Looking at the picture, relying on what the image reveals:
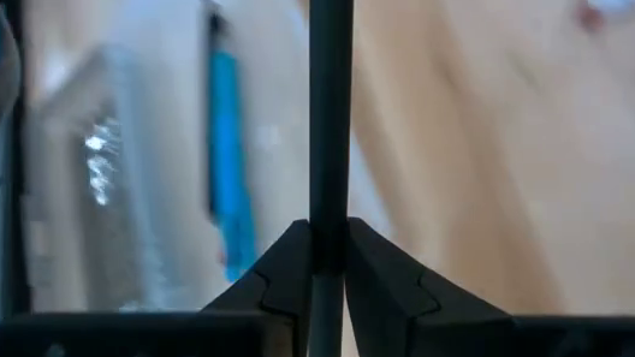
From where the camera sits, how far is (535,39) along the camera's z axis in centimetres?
16.0

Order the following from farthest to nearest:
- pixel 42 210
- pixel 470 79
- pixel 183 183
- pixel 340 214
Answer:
pixel 42 210 → pixel 183 183 → pixel 470 79 → pixel 340 214

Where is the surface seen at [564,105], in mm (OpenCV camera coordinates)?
(94, -28, 153)

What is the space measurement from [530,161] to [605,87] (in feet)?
0.12

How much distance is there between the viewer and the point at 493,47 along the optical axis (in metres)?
0.17

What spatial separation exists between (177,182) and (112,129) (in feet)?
0.33

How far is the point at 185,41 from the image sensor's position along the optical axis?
26.4 cm

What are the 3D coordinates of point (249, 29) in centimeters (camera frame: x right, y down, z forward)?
(-4.2, -9.2, 23.7)

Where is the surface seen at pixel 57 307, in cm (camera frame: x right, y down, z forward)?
(-19.8, 9.8, 28.4)

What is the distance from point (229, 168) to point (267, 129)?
3.2cm

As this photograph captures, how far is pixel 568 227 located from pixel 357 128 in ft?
0.32

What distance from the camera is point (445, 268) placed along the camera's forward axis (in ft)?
0.55

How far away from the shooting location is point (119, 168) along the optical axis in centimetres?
28.7

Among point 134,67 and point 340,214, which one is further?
point 134,67

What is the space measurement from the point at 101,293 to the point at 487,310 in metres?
0.29

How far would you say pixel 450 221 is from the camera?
169mm

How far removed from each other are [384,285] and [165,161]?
8.21 inches

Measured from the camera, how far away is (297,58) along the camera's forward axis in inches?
8.56

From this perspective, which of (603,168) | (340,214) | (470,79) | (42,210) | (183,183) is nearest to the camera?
(340,214)

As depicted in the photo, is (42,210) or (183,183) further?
(42,210)

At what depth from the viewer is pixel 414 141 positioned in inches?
7.09

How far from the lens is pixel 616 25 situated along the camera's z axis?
0.15m
